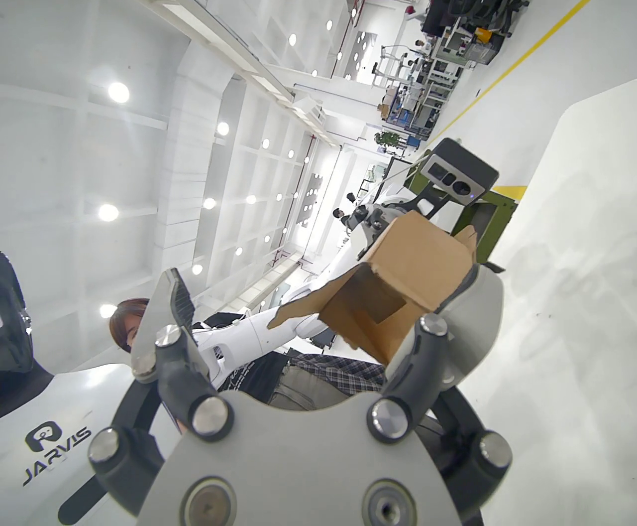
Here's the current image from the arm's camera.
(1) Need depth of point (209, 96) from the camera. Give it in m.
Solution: 4.116 m
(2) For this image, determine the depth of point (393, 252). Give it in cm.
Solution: 17.3 cm
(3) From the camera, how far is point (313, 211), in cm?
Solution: 688.6 cm
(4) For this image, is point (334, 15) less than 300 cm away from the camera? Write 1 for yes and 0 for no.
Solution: 0
